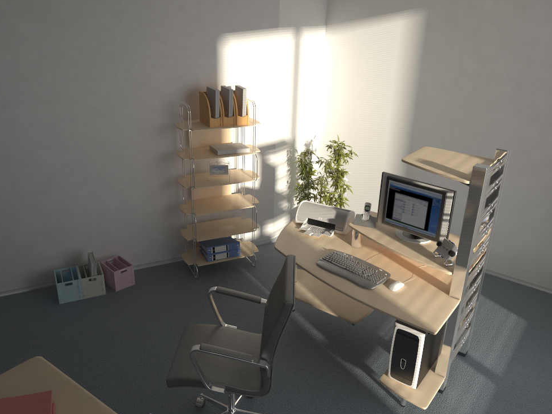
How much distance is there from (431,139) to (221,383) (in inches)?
126

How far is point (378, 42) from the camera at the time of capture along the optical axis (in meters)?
4.81

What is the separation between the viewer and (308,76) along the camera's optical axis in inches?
200

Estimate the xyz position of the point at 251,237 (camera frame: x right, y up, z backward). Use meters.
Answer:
(-0.25, -0.31, -5.18)

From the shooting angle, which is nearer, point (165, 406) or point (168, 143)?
point (165, 406)

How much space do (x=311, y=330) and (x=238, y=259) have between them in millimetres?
1283

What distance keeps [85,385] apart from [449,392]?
240 cm

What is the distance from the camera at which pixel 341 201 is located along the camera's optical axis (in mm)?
5073

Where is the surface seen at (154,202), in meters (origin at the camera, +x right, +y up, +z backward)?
(-1.11, 0.04, -4.56)

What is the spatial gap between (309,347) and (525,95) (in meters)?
2.73

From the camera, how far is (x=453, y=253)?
3041mm

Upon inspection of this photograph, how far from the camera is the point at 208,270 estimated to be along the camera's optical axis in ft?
15.5

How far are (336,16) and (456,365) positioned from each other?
3.41 metres

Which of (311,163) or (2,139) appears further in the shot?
(311,163)

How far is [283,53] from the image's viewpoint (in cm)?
464

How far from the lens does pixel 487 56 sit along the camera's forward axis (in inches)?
168

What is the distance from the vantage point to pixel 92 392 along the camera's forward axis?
3.24 metres

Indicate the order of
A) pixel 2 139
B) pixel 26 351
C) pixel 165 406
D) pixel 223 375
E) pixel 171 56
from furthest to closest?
1. pixel 171 56
2. pixel 2 139
3. pixel 26 351
4. pixel 165 406
5. pixel 223 375

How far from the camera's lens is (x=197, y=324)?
3042 mm

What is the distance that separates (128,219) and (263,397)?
2098mm

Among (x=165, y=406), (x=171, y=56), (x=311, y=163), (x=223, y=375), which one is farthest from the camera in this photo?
(x=311, y=163)

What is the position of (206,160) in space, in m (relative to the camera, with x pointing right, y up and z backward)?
(-0.65, 0.43, -4.64)

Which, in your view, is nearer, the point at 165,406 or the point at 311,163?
the point at 165,406
